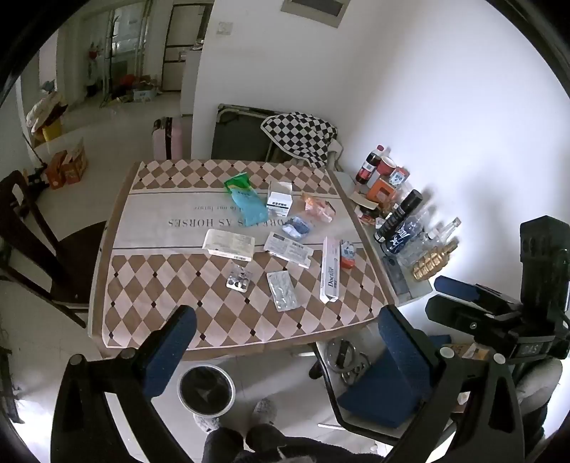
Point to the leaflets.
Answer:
(228, 242)

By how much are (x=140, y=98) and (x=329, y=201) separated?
11.902 ft

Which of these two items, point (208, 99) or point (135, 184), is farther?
point (208, 99)

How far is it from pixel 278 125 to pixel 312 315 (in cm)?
111.6

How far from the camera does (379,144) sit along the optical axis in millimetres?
945

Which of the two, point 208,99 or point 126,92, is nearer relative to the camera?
point 208,99

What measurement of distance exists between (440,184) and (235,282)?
0.810 meters

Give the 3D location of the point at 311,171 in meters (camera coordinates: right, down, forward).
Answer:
(0.124, -0.313, 0.964)

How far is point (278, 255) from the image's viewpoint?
64.3 centimetres

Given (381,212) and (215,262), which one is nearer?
(215,262)

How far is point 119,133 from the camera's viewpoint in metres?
1.847

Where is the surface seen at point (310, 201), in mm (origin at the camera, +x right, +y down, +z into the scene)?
(96, -141, 809)

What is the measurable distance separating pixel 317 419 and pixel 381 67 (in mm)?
2002

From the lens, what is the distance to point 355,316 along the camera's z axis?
23.51 inches

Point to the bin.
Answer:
(206,388)

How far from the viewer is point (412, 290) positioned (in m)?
0.709

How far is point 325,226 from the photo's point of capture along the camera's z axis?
78.0 cm

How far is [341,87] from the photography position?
1.085 m

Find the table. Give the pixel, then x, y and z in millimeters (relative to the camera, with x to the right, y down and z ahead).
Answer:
(118, 285), at (-443, 123, 447)

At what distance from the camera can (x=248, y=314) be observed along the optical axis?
1.711ft

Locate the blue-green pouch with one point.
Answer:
[249, 205]
